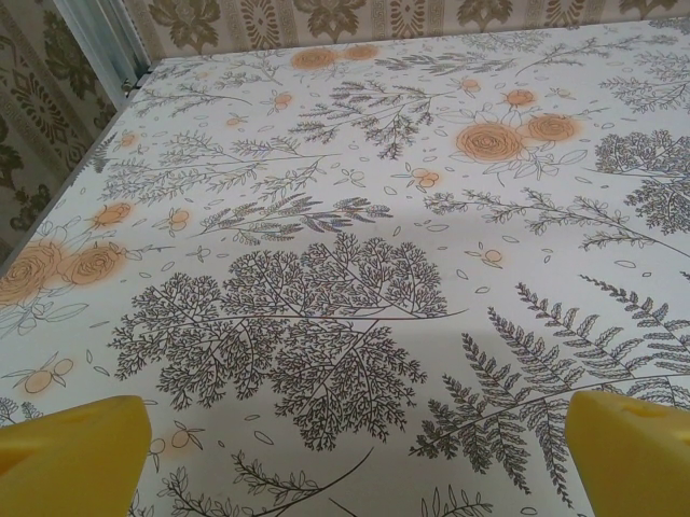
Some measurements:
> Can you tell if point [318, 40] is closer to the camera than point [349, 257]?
nope
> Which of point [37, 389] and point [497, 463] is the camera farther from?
point [37, 389]
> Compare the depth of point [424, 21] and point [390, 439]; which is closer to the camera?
point [390, 439]
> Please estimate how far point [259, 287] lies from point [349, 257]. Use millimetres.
approximately 47 mm
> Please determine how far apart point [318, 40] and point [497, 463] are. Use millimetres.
approximately 406 mm
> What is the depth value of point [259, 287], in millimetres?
approximately 207 mm
